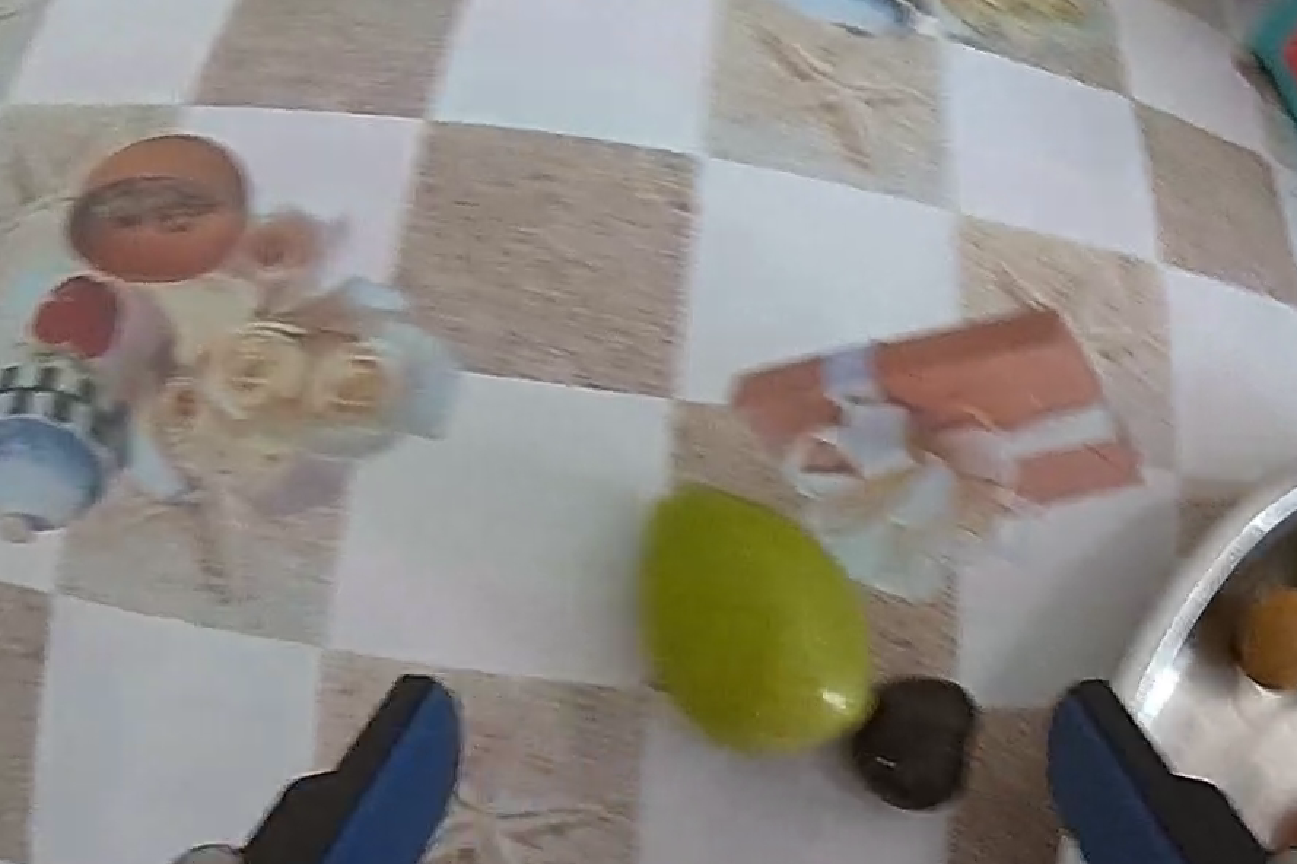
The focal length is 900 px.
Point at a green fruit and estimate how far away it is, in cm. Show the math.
Location: (749, 622)
Opposite edges: (755, 504), (755, 750)
Size in the image = 750 − 504 = 246 px
Actual size ≈ 4.4 cm
Depth = focal length × actual size / size in the image = 900 × 4.4 / 246 = 16.1 cm
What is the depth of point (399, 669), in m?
0.162
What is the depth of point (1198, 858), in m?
0.072
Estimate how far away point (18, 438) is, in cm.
15.3
